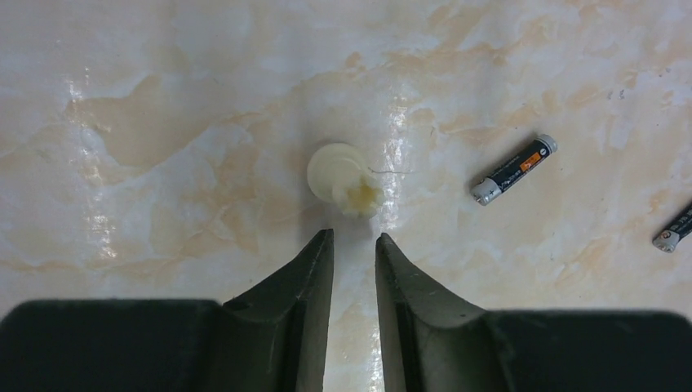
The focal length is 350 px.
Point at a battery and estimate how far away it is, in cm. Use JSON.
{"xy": [541, 147], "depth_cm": 15.8}
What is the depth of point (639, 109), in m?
0.175
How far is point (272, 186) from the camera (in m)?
0.139
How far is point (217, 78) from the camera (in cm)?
12.3
